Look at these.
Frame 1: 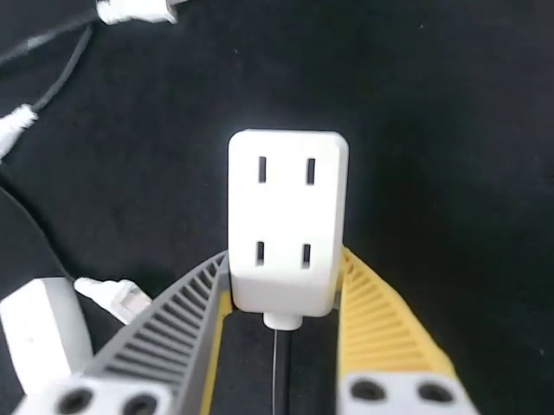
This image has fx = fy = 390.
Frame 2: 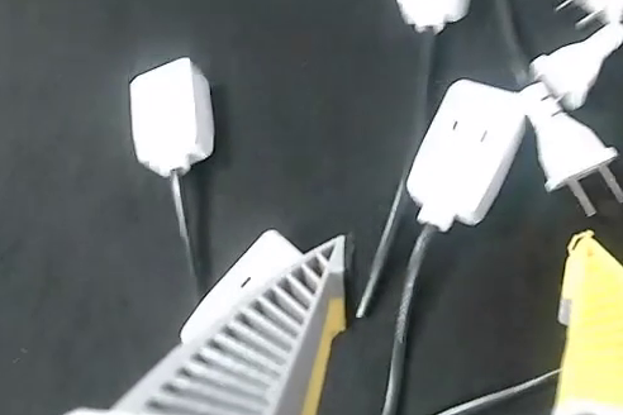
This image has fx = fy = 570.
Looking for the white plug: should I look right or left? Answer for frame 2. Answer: right
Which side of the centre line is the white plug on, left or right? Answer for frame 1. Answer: left
